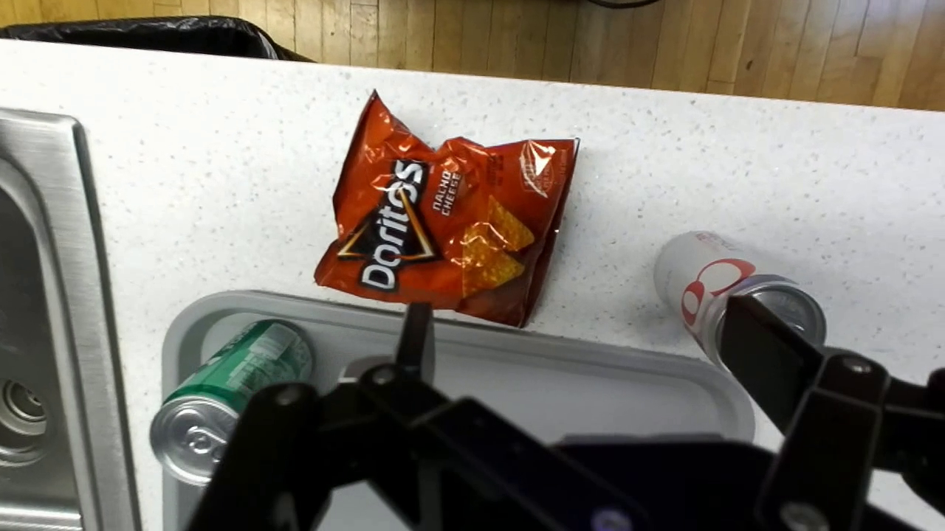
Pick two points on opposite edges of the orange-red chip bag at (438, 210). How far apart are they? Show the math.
Actual size ≈ 13.2 cm
Edges: (337, 186), (554, 239)
Size in the image = sqrt((554 - 337)^2 + (239 - 186)^2) = 223 px
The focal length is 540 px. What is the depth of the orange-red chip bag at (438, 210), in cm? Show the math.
Distance = focal length * actual size / size in the image = 540 * 13.2 / 223 = 32.0 cm
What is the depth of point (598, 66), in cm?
109.0
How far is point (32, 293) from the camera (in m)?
0.37
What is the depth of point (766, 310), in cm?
14.6
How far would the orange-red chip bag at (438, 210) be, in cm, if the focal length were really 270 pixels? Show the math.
Distance = focal length * actual size / size in the image = 270 * 13.2 / 223 = 16.0 cm
